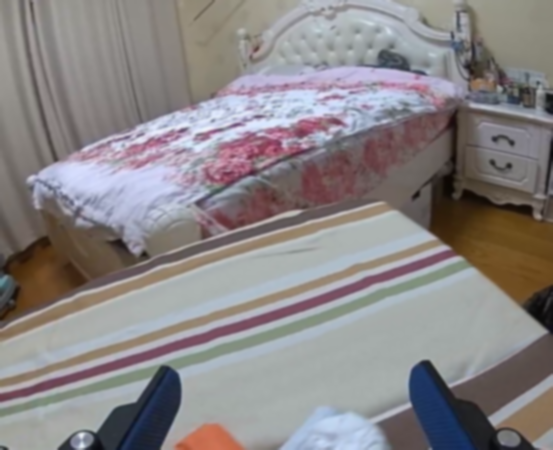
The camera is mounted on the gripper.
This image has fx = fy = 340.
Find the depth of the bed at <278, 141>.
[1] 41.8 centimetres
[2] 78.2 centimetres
[2]
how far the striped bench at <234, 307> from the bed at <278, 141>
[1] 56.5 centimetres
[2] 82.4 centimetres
[1]
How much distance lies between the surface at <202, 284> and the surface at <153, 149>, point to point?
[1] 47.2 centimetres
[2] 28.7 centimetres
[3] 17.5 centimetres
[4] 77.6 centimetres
[4]
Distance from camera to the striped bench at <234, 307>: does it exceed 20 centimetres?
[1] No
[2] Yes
[2]
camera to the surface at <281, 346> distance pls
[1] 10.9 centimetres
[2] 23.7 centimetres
[2]
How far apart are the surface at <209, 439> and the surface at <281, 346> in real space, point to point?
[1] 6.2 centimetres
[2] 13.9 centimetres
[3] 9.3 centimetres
[3]
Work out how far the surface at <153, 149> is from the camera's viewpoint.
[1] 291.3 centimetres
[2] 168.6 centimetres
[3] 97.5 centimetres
[3]
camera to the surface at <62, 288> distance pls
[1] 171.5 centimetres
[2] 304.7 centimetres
[1]
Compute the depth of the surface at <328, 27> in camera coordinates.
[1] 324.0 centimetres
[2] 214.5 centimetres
[2]
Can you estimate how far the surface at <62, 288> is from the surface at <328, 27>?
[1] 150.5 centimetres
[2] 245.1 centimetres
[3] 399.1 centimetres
[2]
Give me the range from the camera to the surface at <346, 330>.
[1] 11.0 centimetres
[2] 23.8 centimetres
[2]
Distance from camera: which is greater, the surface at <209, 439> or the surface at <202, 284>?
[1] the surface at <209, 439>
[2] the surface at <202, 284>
[2]
